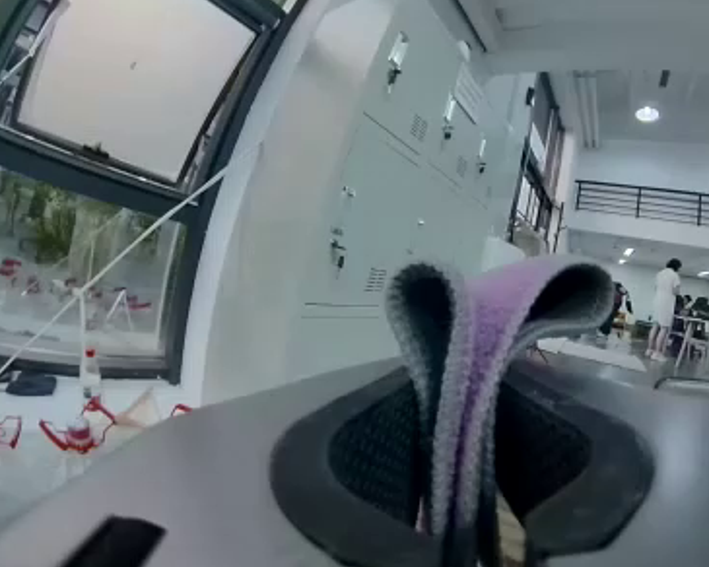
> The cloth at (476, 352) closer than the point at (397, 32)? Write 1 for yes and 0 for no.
1
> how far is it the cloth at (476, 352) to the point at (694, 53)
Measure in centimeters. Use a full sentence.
Measured in 3D, the distance from the cloth at (476, 352) to the point at (694, 53) is 231.8 cm.
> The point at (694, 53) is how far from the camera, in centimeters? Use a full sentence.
The estimated depth of the point at (694, 53) from the camera is 58.9 cm.
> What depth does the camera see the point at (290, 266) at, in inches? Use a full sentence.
The distance from the camera to the point at (290, 266) is 25.6 in.
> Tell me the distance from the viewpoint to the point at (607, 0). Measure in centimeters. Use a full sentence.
Looking through the camera, the point at (607, 0) is about 75.6 cm away.
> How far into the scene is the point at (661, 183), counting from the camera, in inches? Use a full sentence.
From where the picture was taken, the point at (661, 183) is about 148.1 in away.
